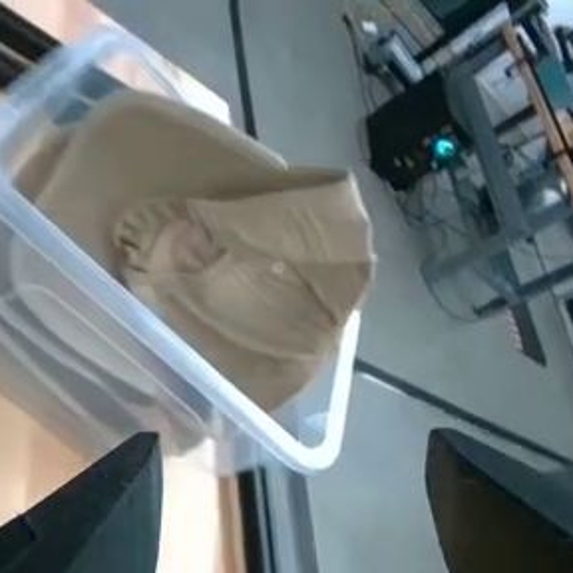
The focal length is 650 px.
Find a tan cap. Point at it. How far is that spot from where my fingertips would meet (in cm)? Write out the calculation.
Where the fingertips would meet: pixel (308, 466), depth ≈ 10.9 cm
Tan cap: pixel (225, 231), depth ≈ 39.0 cm
Ahead = object depth − fingertip depth = 39.0 − 10.9 = 28.1 cm
Right of the fingertips ≈ -2.3 cm
Down from the fingertips ≈ -9.4 cm
Total distance = √(ahead² + right² + down²) = √(28.1² + (-2.3)² + (-9.4)²) = 29.7 cm
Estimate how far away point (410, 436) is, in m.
2.648
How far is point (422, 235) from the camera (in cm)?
371.3
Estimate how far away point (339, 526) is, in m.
2.070
